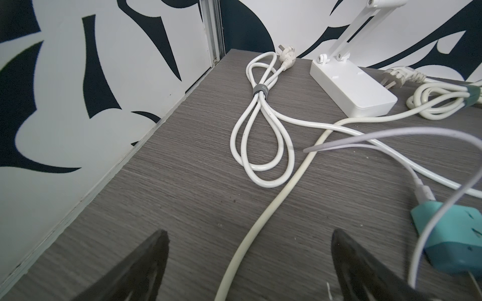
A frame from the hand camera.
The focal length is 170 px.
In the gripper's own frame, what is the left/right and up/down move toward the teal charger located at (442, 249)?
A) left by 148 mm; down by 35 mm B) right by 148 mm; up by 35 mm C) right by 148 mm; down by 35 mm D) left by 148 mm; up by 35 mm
C)
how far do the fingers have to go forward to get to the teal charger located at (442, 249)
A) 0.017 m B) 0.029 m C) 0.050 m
A)
